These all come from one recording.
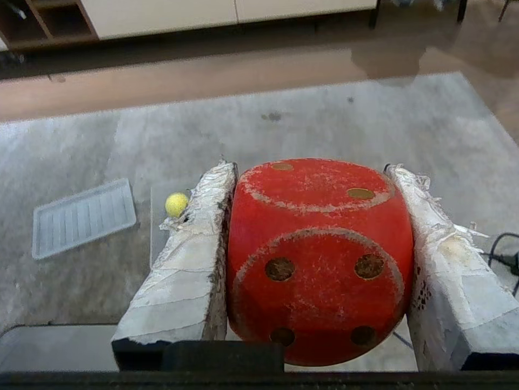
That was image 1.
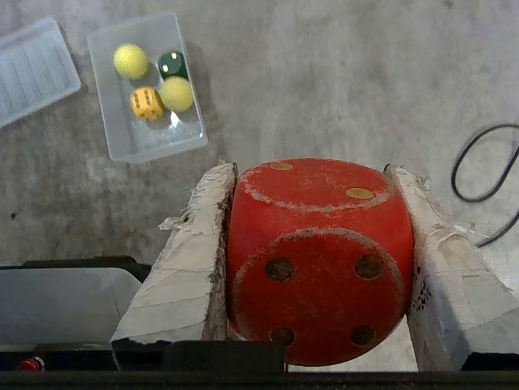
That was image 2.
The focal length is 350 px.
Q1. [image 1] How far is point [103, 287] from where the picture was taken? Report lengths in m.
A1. Looks like 0.87 m.

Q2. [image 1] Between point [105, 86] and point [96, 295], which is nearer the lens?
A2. Point [96, 295] sits closer.

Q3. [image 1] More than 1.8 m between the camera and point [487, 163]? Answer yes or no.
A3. no

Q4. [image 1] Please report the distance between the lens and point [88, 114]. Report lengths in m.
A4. That's 1.35 m.

